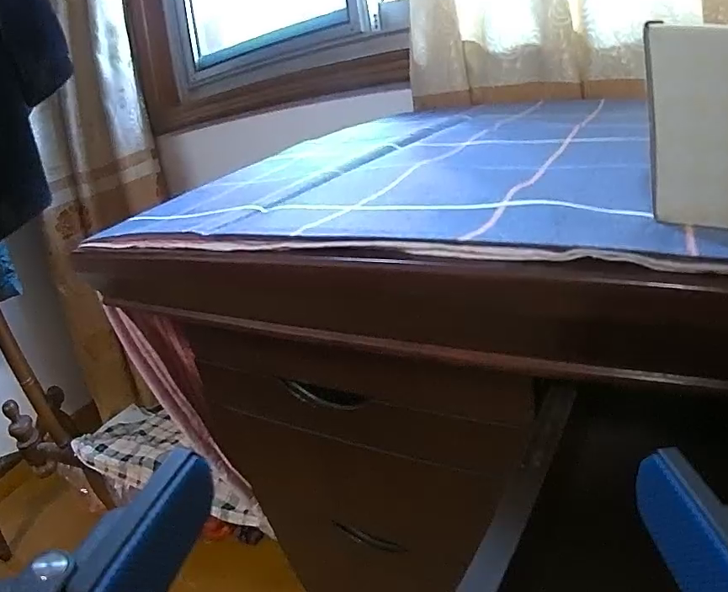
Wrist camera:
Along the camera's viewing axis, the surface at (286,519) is 0.489 m out.
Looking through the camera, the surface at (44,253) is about 1.234 m away.
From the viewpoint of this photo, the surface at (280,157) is 0.546 m away.
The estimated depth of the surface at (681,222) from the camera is 0.187 m.
